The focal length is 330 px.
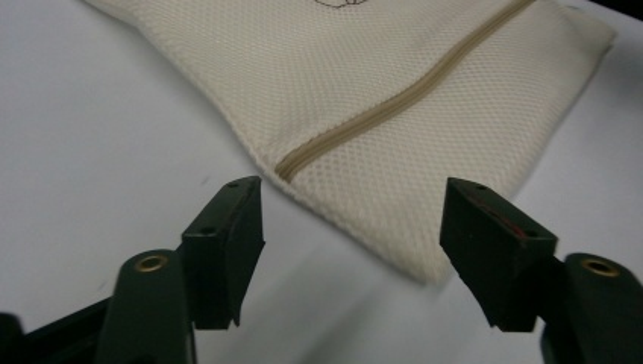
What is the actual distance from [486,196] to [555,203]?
11.9cm

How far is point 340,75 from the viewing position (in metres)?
0.201

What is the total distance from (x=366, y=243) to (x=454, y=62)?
0.497ft

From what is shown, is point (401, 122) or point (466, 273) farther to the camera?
point (401, 122)

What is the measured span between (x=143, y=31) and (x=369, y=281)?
0.190 meters

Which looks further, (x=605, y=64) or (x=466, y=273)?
(x=605, y=64)

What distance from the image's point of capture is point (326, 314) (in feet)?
0.395

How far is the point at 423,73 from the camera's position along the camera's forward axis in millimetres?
210

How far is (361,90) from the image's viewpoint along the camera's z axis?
0.636 feet

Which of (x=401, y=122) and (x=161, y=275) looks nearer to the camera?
(x=161, y=275)

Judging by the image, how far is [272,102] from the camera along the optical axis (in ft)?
0.587

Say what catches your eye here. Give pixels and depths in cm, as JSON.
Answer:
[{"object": "tan zipper", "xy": [395, 97], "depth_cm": 19.4}]

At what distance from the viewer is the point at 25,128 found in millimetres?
151

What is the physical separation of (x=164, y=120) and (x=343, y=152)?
0.301ft

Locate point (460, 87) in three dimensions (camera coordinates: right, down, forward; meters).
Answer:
(0.089, -0.060, 0.208)

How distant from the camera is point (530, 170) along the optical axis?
18.3cm

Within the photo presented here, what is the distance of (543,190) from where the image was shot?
0.576ft

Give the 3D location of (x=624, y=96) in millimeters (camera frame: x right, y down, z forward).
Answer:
(230, -65, 247)
